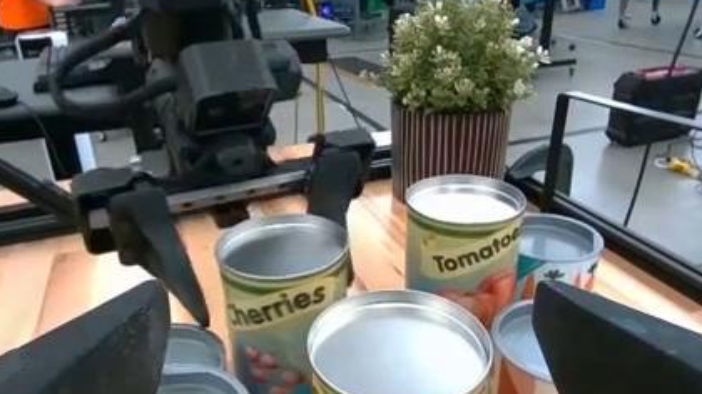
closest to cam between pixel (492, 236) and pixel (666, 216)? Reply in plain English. Looks like pixel (492, 236).
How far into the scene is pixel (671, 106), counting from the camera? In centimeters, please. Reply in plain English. Depth: 299.8 cm.
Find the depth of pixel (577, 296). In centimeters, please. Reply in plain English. 9.9 cm or so.
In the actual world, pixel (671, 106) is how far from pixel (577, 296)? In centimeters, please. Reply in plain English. They're about 336.9 cm apart.
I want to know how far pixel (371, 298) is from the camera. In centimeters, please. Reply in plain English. About 22.6 cm from the camera.
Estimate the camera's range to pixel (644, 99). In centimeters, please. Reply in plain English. About 292.1 cm from the camera.
